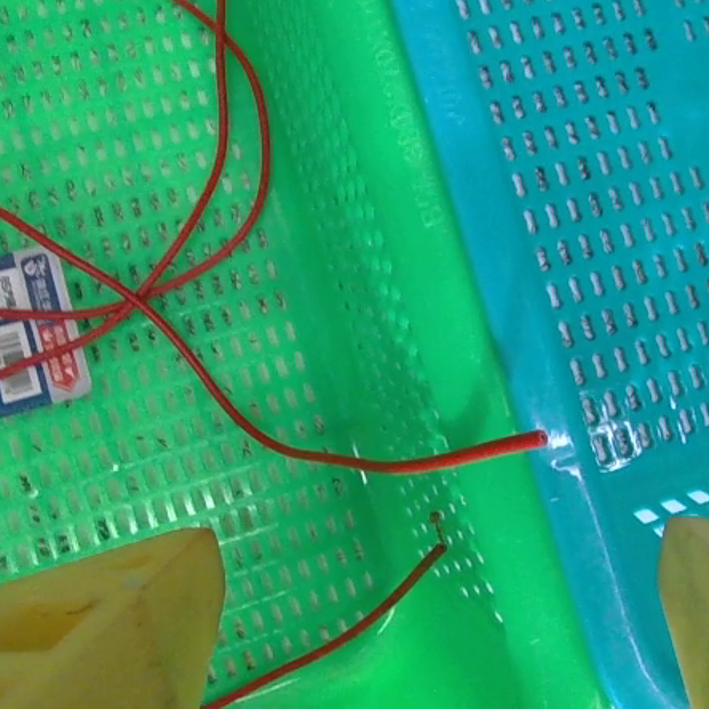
**Question:** Which border of the frame, left or right, lies furthest from the small tag seen at x=24, y=278? Answer in JSON.
**Answer:** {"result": "right"}

**Question:** If a wipe transition reveals the image starting from the right edge, is the gripper revealed before or after the small tag seen at x=24, y=278? Answer in JSON.
**Answer:** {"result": "before"}

